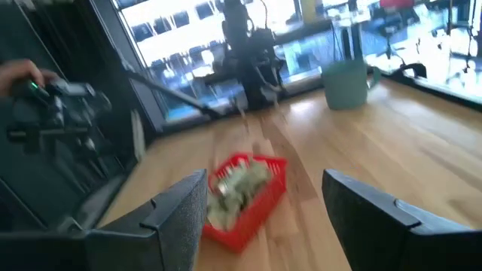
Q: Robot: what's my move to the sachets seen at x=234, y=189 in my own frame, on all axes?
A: 1.0 inches to the left, 5.5 inches down, 8.2 inches forward.
